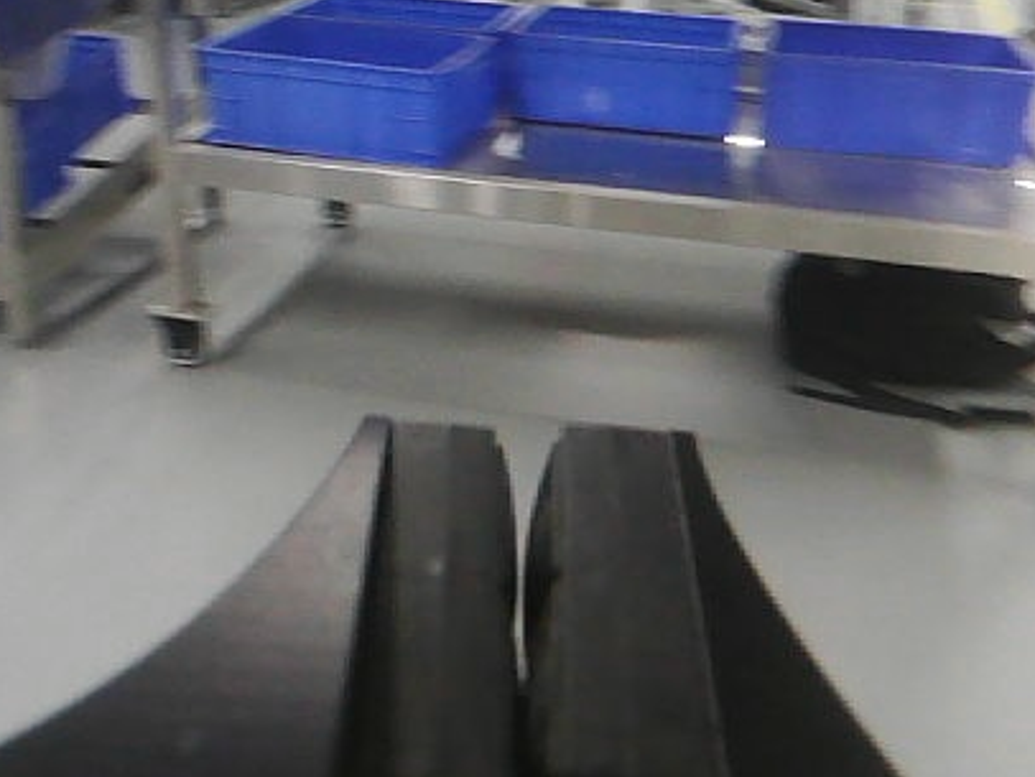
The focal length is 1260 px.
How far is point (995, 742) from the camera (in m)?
1.371
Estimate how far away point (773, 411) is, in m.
2.026
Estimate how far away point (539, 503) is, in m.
0.125
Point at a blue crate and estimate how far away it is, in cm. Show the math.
Position in the image: (906, 92)
Edge pixels: (769, 81), (1030, 104)
Size in pixels = sqrt((1030 - 769)^2 + (104 - 81)^2) = 262 px
Physical size: about 41.3 cm
Distance = focal length * physical size / size in pixels = 1260 * 41.3 / 262 = 198.6 cm
